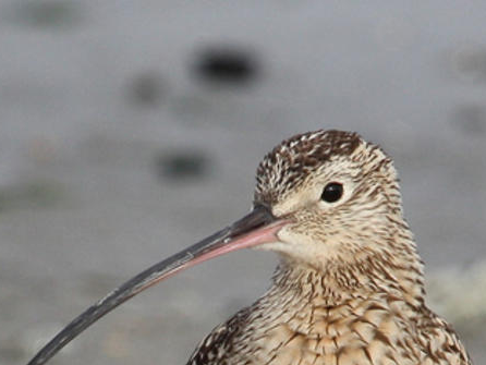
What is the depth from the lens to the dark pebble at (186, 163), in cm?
1046.1
